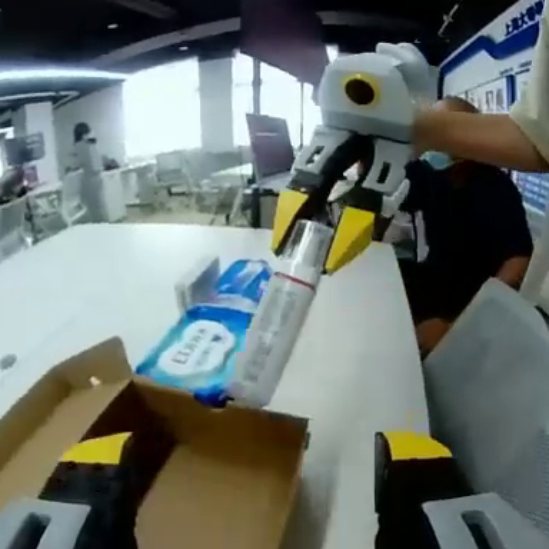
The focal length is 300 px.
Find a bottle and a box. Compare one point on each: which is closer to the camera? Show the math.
Bottle: pixel (285, 305), depth ≈ 18.0 cm
Box: pixel (215, 506), depth ≈ 21.8 cm
Compare the depths: 18.0 < 21.8
Closer to the camera: bottle
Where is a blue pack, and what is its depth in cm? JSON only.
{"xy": [193, 359], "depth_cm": 33.2}
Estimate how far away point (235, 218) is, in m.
2.55
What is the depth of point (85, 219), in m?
2.93
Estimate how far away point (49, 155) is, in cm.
423.3
